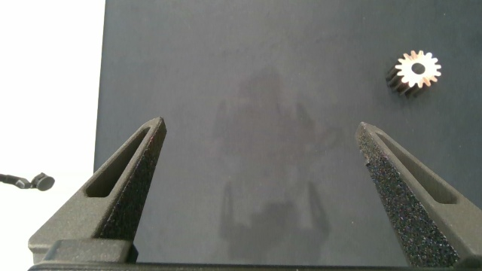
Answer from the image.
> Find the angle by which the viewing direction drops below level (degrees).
74 deg
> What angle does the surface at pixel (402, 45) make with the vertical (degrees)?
90 deg
